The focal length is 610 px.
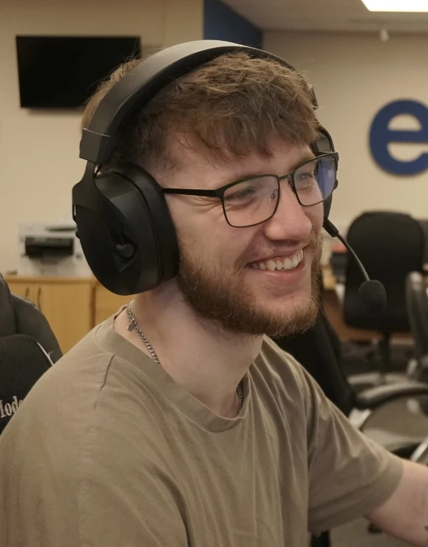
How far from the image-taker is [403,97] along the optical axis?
530 cm

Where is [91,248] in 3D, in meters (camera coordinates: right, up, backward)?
(-0.16, 0.03, -0.81)

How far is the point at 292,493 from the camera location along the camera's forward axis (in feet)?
3.09

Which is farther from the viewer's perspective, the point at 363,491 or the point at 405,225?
the point at 405,225

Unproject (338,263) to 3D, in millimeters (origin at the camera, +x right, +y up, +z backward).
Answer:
(918, 75, -4504)

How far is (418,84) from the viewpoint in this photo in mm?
5250

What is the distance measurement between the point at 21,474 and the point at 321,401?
551 millimetres

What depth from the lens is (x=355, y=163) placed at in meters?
5.43

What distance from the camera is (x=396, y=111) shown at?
530 cm

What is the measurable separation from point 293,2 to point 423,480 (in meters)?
4.22

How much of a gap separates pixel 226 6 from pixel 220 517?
177 inches

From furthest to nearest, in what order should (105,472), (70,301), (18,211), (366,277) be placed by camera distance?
(18,211) > (70,301) > (366,277) > (105,472)

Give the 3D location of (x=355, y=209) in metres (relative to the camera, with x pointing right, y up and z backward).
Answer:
(1.27, 0.57, -5.46)

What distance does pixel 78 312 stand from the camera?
12.3 feet

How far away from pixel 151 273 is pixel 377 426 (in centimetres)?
266

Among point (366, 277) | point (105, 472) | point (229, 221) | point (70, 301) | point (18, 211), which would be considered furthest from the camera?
point (18, 211)

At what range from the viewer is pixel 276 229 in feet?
2.57

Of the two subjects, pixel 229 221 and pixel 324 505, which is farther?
pixel 324 505

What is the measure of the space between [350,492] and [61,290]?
3.00m

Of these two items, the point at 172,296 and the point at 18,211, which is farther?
the point at 18,211

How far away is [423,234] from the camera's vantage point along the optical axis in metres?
3.76

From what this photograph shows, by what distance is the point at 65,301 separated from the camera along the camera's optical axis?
3768mm

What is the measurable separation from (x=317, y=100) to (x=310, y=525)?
2.34 feet
